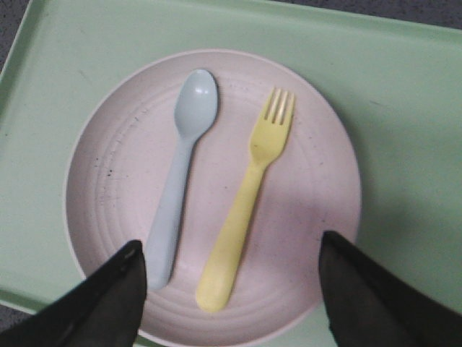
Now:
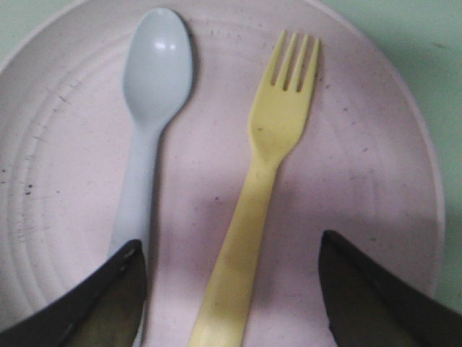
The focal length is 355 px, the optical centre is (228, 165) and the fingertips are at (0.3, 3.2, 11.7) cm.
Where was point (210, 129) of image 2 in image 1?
[225, 143]
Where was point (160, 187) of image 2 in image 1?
[191, 177]
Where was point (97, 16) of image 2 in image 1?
[163, 72]
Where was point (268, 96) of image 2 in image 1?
[262, 126]
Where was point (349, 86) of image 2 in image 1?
[312, 123]
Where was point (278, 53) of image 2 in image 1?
[269, 100]
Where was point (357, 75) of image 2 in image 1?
[317, 117]
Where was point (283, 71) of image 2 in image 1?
[272, 112]
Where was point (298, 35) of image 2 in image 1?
[282, 90]
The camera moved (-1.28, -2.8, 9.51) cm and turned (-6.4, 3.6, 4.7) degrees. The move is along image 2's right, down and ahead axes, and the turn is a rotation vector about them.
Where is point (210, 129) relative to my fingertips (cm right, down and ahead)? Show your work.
Same point in image 1: (225, 143)
Lens distortion: small
With the camera's turn undone = (225, 143) rotated by (6.4, -3.6, -4.7) degrees = (199, 104)
Parallax in y = 104 - 129 = -25 px
Pixels from centre = 104 - 165 = -61 px
Depth = (focal length * move down - pixels from centre * move ahead) / parallax = (355 * (-2.8) - (-61) * 9.51) / (-25) = (-994 - (-580.11)) / (-25) = -413.89 / (-25) = 16.6 cm
Right of the camera = (x - centre x) * depth / focal length = (210 - 228) * 16.6 / 355 = -0.8 cm
Down from the camera = (y - centre y) * depth / focal length = (129 - 165) * 16.6 / 355 = -1.7 cm
Offset = (right, down, depth) - fingertips = (-0.8, -1.7, 16.6) - (0.3, 3.2, 11.7) = (-1.1, -4.9, 4.9) cm
Would the fingertips close on that exact spot? no
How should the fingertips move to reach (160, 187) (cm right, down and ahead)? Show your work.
Same point in image 1: (191, 177)
Lens distortion: small
With the camera's turn undone = (191, 177) rotated by (6.4, -3.6, -4.7) degrees = (168, 141)
Parallax in y = 141 - 187 = -46 px
Pixels from centre = 141 - 165 = -24 px
Depth = (focal length * move down - pixels from centre * move ahead) / parallax = (355 * (-2.8) - (-24) * 9.51) / (-46) = (-994 - (-228.24)) / (-46) = -765.76 / (-46) = 16.6 cm
Right of the camera = (x - centre x) * depth / focal length = (160 - 228) * 16.6 / 355 = -3.2 cm
Down from the camera = (y - centre y) * depth / focal length = (187 - 165) * 16.6 / 355 = 1.0 cm
Offset = (right, down, depth) - fingertips = (-3.2, 1.0, 16.6) - (0.3, 3.2, 11.7) = (-3.5, -2.2, 4.9) cm
Would the fingertips close on that exact spot? no
